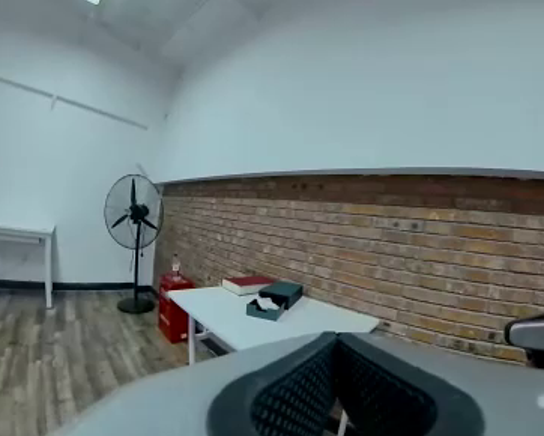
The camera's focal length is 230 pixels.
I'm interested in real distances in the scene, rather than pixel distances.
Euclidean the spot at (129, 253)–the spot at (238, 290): 2465 millimeters.
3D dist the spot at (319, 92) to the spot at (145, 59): 2948 millimeters.
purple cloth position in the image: Not in frame.
